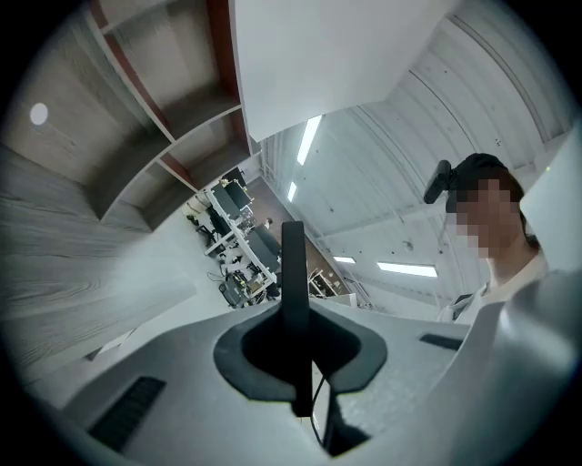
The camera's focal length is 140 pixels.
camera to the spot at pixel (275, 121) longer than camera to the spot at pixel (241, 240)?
No.

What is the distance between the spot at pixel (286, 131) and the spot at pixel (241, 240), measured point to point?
Roughly 9.0 feet.

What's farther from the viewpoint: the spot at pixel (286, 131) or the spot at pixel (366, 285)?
The spot at pixel (366, 285).

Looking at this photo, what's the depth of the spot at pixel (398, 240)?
Roughly 7.6 feet.

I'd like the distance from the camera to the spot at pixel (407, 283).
Roughly 9.2 feet.

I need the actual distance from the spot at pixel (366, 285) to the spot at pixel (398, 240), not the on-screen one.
Roughly 9.6 feet.

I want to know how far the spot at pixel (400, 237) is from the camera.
Roughly 7.4 feet.

